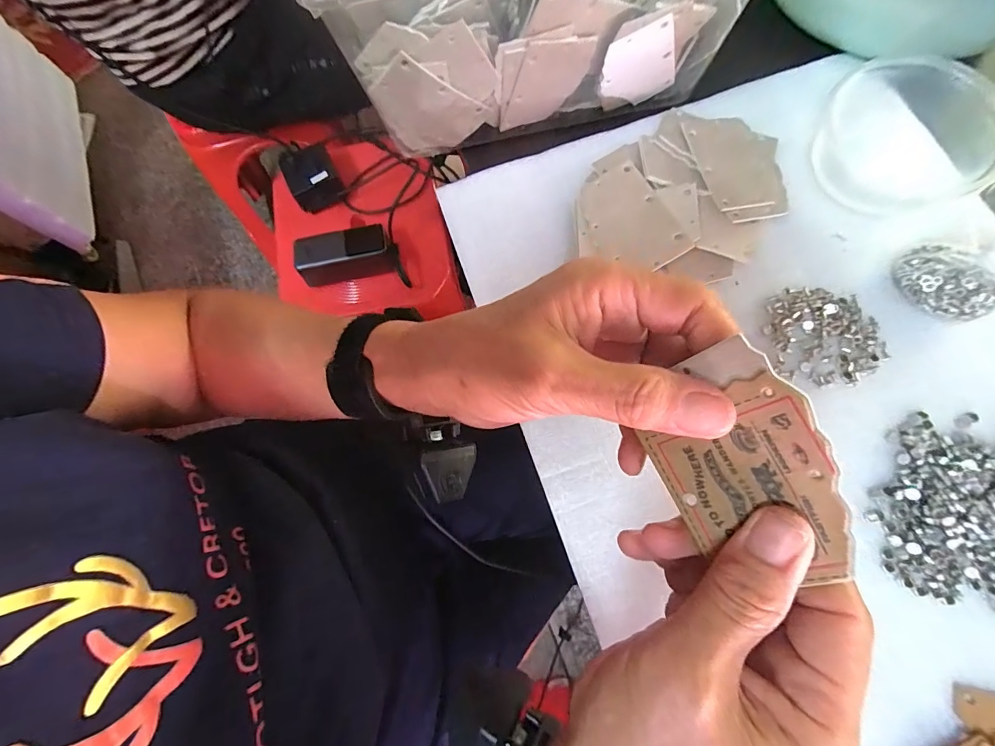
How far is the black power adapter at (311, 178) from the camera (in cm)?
67.9
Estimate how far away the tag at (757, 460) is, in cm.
15.7
